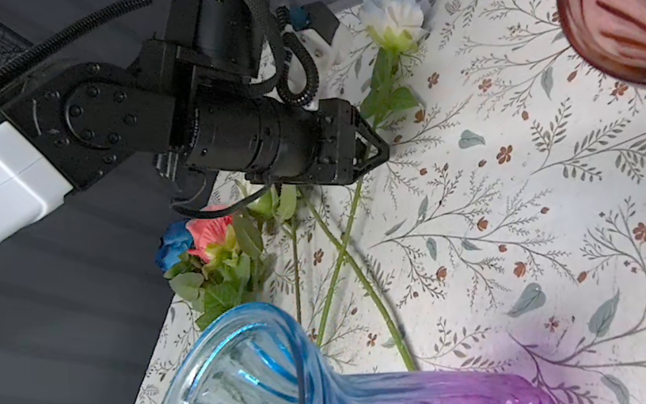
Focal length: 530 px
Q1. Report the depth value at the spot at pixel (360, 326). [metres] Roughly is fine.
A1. 0.50 metres from the camera.

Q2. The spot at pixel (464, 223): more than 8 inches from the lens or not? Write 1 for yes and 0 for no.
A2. 1

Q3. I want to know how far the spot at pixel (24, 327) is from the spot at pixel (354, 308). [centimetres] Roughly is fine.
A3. Roughly 45 centimetres.

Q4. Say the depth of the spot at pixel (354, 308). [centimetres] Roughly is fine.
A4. I'd say 52 centimetres.

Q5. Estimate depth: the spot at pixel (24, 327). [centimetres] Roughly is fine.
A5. The camera is 76 centimetres from the spot at pixel (24, 327).

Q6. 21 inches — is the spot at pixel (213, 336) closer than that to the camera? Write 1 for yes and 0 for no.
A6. 1

